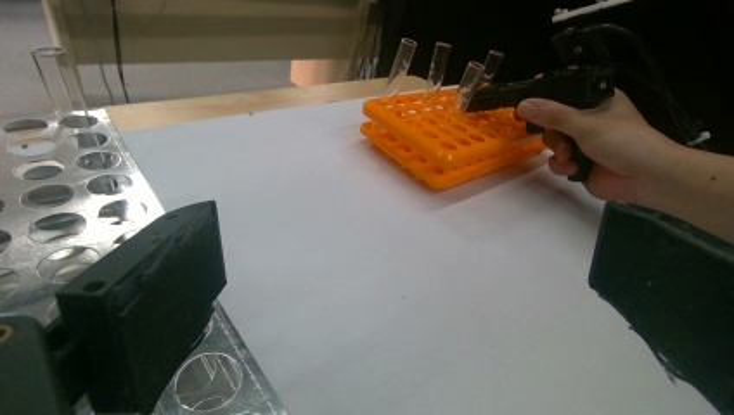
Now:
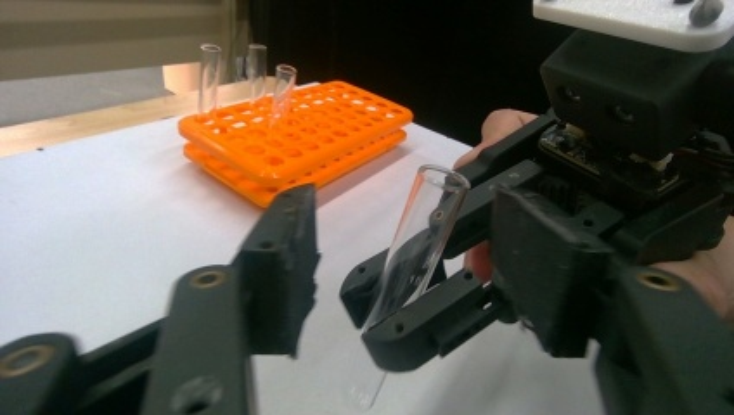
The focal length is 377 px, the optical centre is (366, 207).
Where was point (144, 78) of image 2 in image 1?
[274, 70]
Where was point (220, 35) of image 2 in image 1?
[350, 37]
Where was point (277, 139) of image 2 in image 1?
[448, 128]
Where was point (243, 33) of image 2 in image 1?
[369, 37]
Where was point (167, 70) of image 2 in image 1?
[294, 64]
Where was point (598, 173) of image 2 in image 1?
out of view
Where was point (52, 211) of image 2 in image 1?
[267, 162]
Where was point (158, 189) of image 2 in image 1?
[340, 157]
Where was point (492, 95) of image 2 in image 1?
hidden
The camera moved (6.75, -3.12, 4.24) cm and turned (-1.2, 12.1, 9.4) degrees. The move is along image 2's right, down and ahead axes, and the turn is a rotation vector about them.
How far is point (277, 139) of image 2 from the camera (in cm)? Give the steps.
Match in image 1: (448, 128)
Lens distortion: small
Corrected for the turn = (448, 128) rotated by (1.2, -12.1, -9.4) degrees = (353, 116)
Shift in x = 353 - 277 = 76 px
Pixels from centre = 353 - 366 = -13 px
Depth = (focal length × move right - pixels from centre × move ahead) / shift = (377 × 6.75 - (-13) × 4.24) / 76 = (2544.75 - (-55.12)) / 76 = 2599.87 / 76 = 34.2 cm
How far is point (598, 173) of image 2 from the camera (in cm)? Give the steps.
Match in image 1: out of view, so can't triangulate
Depth by eye ≈ 12.9 cm
